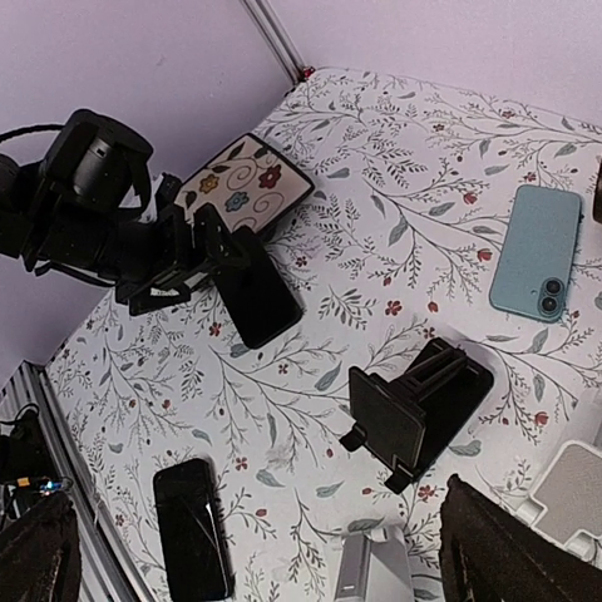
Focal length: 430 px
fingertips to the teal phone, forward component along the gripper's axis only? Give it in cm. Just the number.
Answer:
24.1
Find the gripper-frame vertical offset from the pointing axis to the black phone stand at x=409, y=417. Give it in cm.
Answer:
down: 8.3
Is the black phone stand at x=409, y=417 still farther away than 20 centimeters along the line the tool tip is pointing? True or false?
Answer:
False
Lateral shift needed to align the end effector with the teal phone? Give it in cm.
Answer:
right: 24.9
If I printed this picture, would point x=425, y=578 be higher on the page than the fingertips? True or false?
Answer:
False
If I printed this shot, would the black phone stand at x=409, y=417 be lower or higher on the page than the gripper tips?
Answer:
Higher
